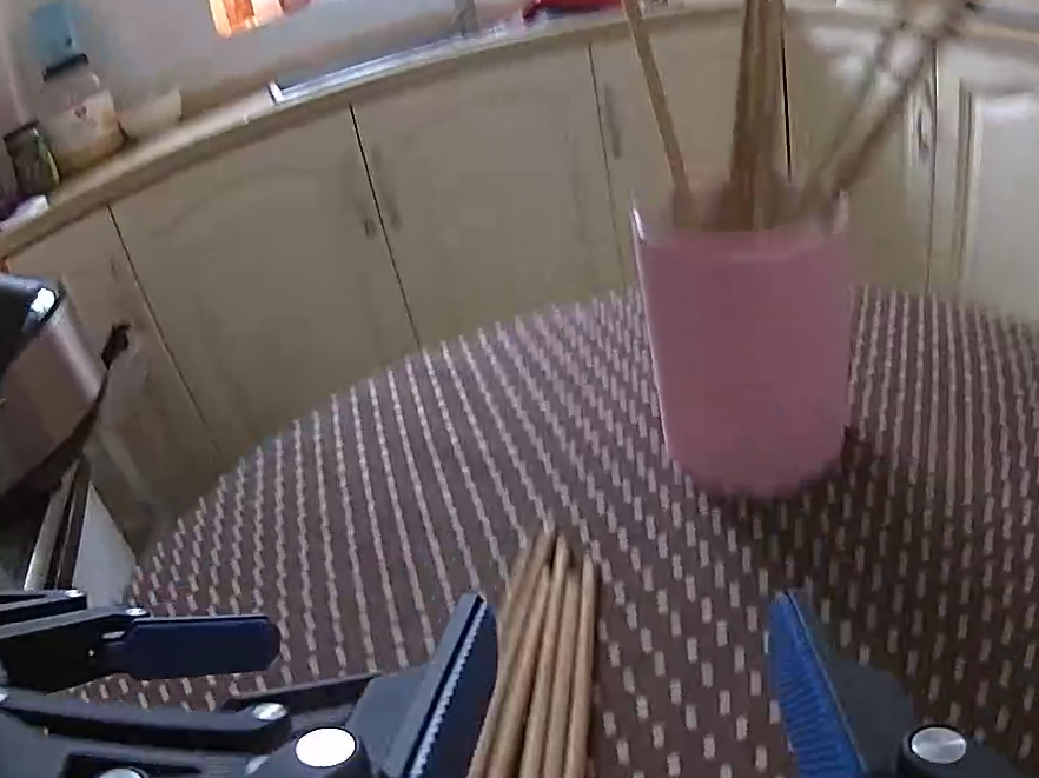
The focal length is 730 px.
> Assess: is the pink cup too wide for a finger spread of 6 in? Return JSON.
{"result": false}
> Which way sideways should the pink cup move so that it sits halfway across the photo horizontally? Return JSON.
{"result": "left"}
